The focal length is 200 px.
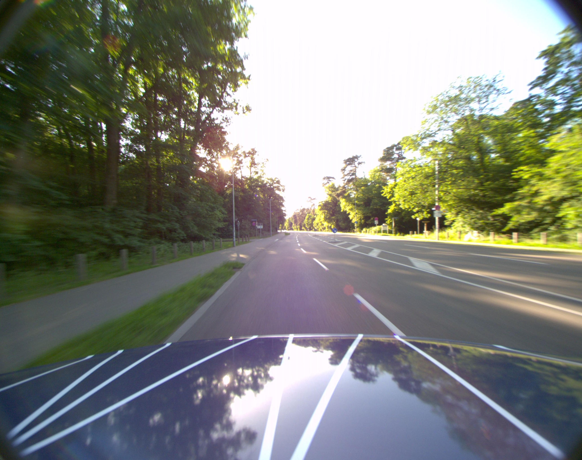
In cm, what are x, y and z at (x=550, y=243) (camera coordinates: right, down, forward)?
(1719, 75, 1361)

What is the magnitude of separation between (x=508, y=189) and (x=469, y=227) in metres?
4.71

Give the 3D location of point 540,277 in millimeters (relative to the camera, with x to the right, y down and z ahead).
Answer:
(7255, 1314, 5961)

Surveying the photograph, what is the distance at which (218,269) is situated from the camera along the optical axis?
7.75 metres

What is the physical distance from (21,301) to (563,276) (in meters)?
14.5

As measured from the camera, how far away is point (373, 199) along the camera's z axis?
5129 cm

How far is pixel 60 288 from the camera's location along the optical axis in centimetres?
585

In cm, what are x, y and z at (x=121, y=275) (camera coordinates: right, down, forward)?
(-635, 160, 759)

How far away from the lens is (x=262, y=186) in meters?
48.9

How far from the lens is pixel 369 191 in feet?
162

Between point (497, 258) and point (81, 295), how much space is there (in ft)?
51.4

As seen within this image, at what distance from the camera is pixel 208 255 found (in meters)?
13.8

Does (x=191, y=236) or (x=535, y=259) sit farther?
(x=191, y=236)

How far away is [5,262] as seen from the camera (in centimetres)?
583

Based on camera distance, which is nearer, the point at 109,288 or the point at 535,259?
the point at 109,288

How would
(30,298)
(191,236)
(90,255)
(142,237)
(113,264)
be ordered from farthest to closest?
(191,236) > (142,237) > (113,264) > (90,255) > (30,298)

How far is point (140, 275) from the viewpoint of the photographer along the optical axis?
317 inches

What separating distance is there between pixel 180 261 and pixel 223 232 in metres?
28.9

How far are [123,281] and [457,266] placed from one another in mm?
12197

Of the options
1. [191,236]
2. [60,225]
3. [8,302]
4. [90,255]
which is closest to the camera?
[8,302]

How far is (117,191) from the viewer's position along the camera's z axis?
1158cm

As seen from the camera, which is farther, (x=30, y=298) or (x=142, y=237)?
(x=142, y=237)

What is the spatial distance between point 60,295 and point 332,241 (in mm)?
23498
